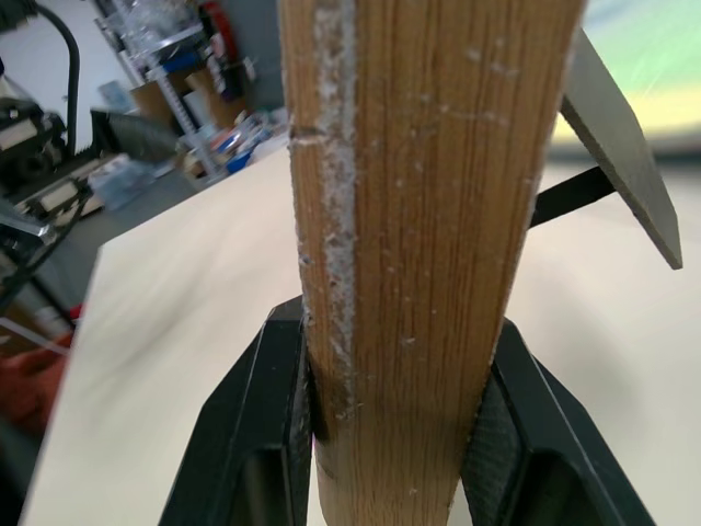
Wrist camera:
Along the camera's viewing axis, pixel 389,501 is 3.2 inches out.
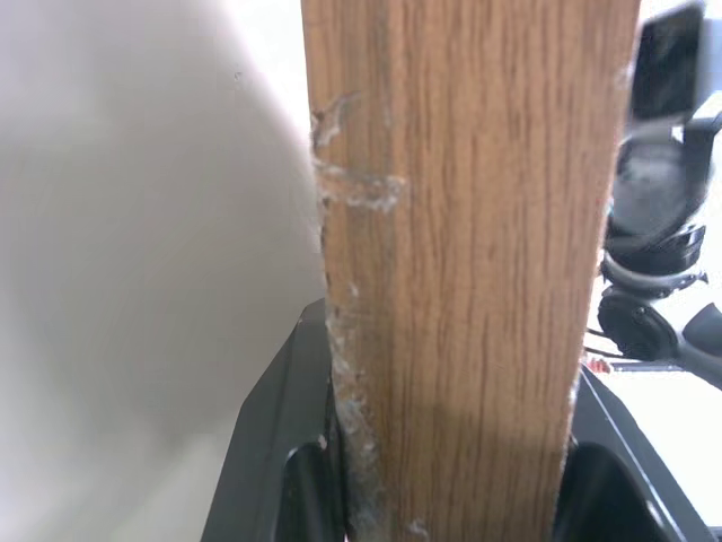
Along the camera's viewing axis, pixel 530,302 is 2.1 inches out.
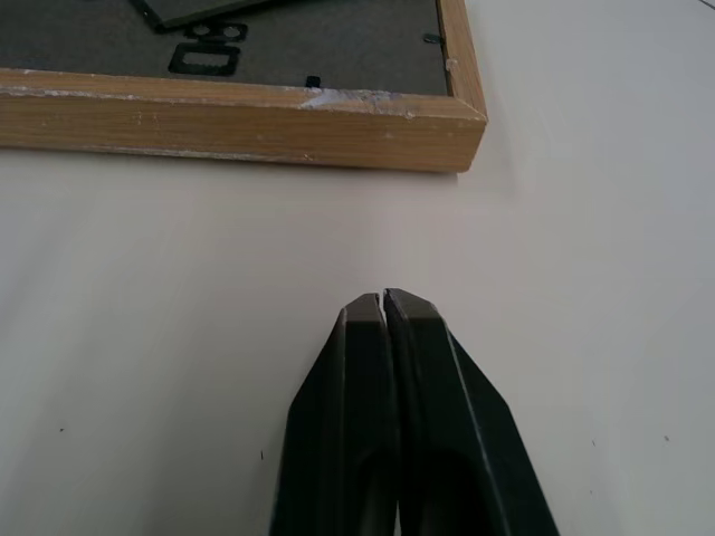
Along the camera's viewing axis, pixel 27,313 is 4.2 inches out.
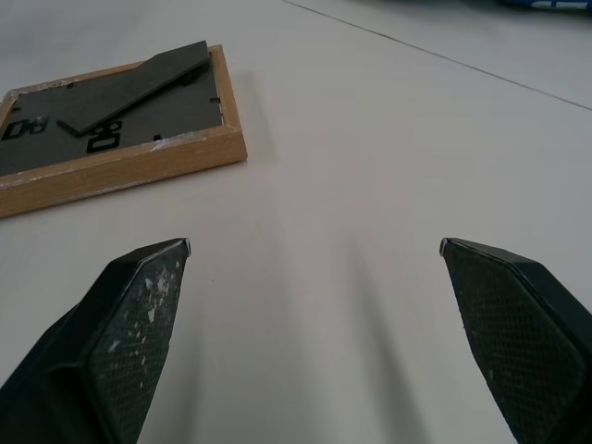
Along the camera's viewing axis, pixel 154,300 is 3.1 inches out.
